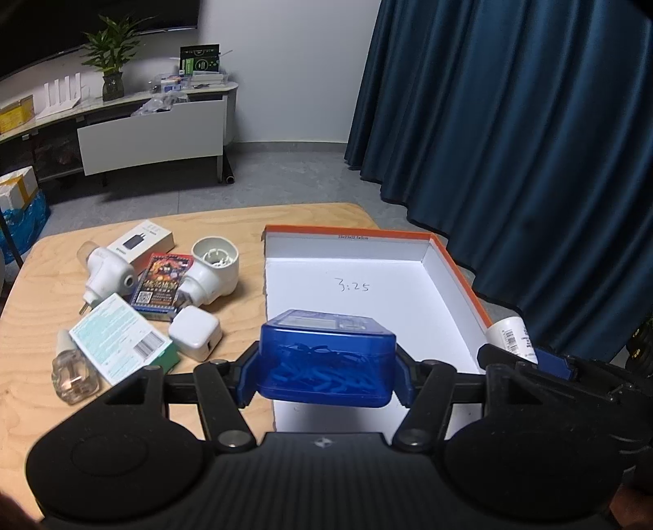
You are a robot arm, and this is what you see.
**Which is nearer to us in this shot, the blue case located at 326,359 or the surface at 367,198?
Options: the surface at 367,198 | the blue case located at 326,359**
the blue case located at 326,359

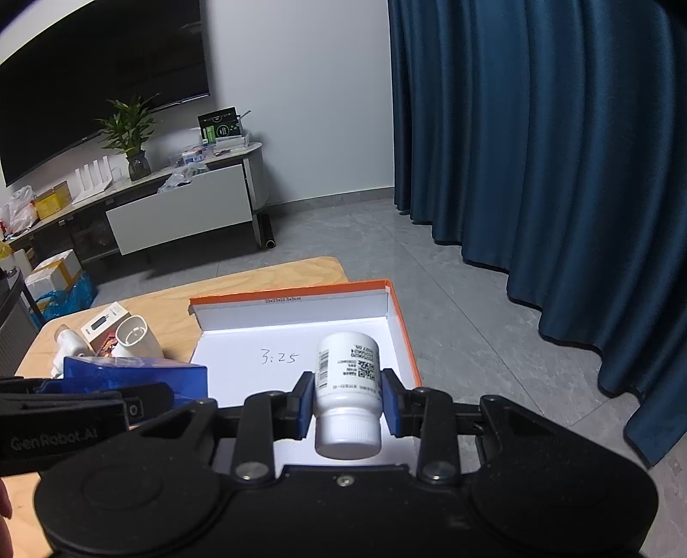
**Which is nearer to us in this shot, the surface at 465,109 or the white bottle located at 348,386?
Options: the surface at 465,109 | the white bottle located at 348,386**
the white bottle located at 348,386

